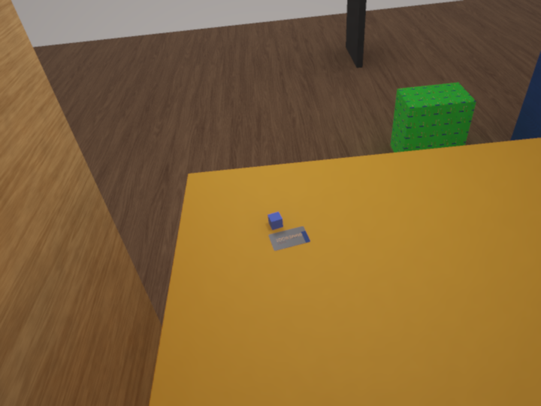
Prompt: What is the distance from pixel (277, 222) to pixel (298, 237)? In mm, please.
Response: 61

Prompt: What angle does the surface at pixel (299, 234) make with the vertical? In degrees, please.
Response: 90

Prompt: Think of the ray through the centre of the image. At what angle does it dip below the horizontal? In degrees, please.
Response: 41

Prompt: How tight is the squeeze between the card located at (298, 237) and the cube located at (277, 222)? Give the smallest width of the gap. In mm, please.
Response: 11

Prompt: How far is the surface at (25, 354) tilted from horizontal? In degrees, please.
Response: 90

